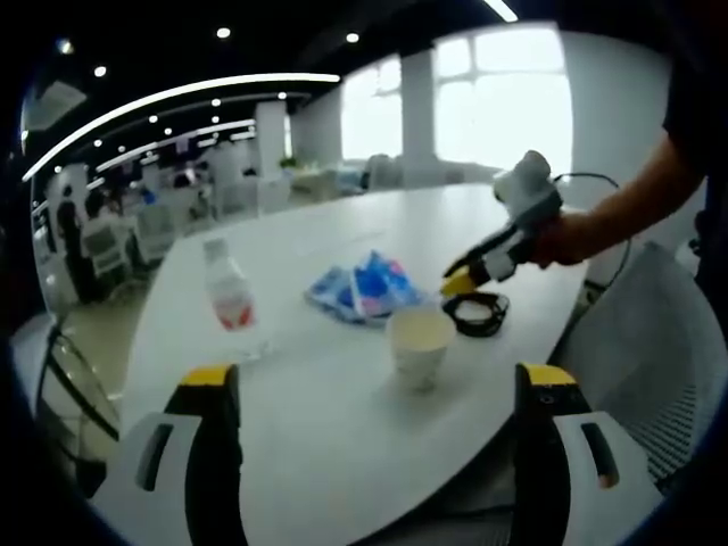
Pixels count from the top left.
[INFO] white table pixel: (341,398)
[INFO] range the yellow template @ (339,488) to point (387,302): No yellow template visible.
